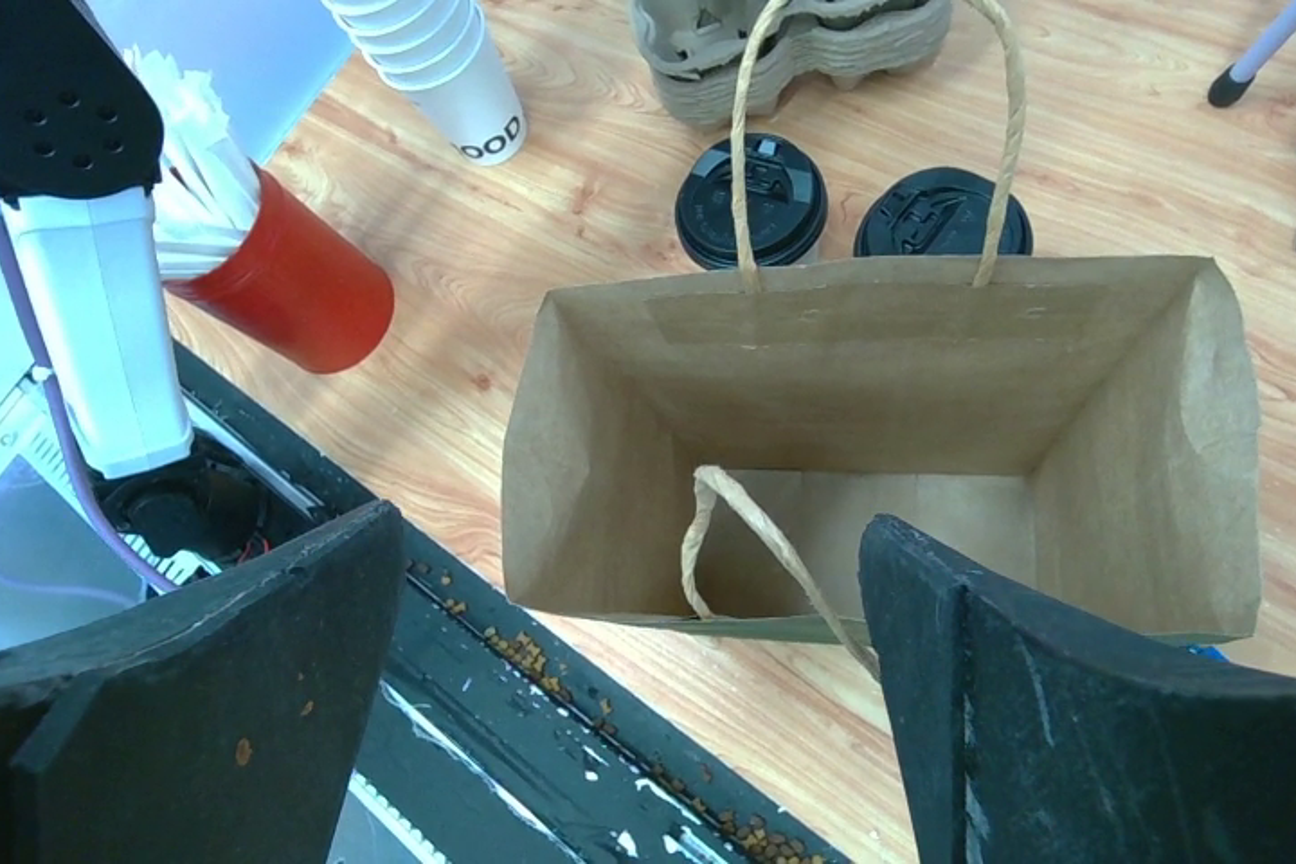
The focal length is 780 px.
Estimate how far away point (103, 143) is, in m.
0.319
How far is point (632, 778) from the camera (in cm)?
47.7
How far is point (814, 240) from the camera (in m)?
0.441
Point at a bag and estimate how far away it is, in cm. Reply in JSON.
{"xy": [1003, 400], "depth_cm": 34.5}
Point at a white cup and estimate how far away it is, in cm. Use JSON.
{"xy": [458, 89], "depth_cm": 56.1}
